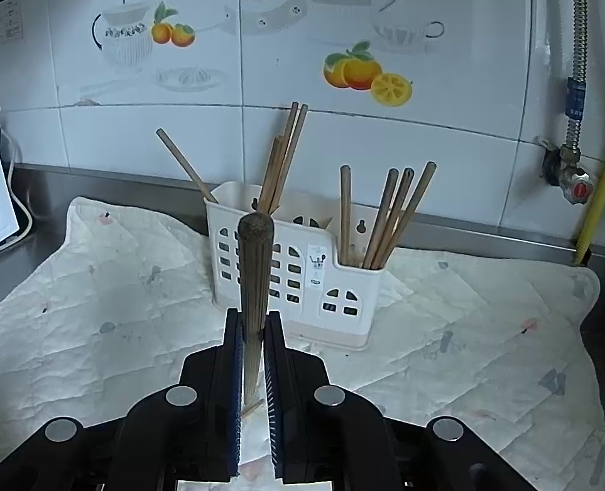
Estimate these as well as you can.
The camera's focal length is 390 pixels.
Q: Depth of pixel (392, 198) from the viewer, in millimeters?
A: 288mm.
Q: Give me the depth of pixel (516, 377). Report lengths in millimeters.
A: 370mm.
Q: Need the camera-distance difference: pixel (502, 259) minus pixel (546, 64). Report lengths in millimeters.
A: 91mm.
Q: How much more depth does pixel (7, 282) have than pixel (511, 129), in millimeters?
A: 104mm.
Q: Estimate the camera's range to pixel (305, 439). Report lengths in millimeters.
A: 73mm.
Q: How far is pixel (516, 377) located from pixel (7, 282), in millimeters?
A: 717mm.
